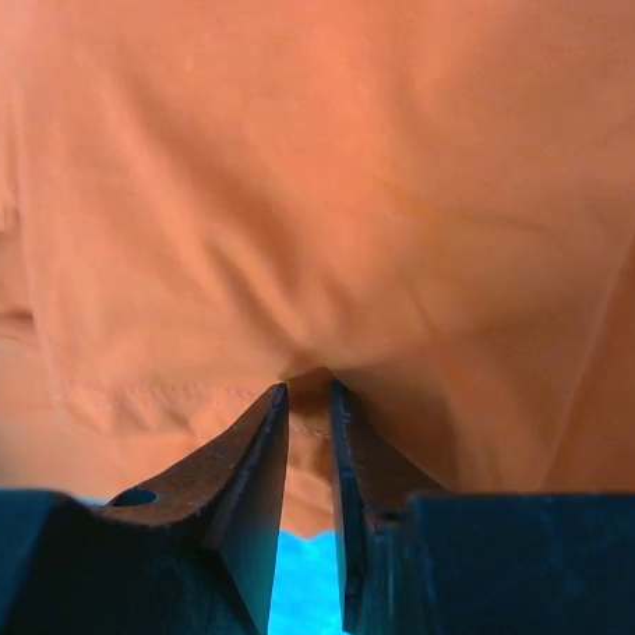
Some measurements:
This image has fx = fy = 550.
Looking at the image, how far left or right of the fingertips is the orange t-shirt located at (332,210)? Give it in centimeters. 0.6 cm right
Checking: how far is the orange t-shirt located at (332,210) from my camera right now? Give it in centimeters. 12.0 cm
